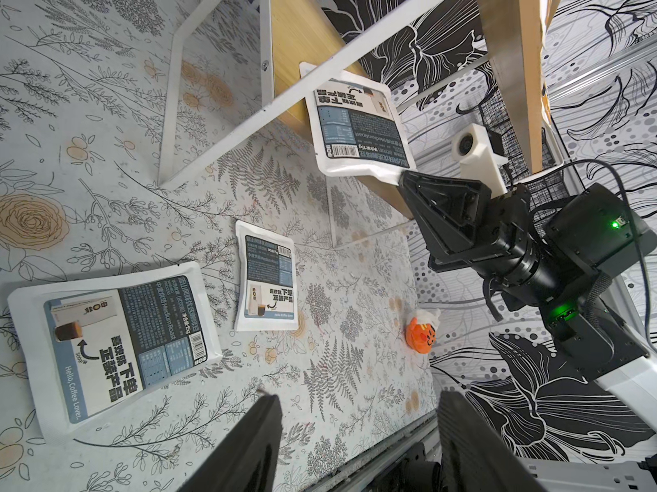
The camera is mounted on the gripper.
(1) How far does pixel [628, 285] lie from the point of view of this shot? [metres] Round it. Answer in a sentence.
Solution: Pixel [628, 285] sits 0.54 m from the camera.
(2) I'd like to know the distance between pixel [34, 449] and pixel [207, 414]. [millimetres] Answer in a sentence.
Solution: From pixel [34, 449] to pixel [207, 414] it is 111 mm.
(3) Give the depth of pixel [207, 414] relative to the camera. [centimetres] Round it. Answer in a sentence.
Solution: From where the picture was taken, pixel [207, 414] is about 27 cm away.
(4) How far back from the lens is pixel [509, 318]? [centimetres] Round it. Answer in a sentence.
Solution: Pixel [509, 318] lies at roughly 68 cm from the camera.
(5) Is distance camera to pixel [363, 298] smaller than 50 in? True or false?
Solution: True
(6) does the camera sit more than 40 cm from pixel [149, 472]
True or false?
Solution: False
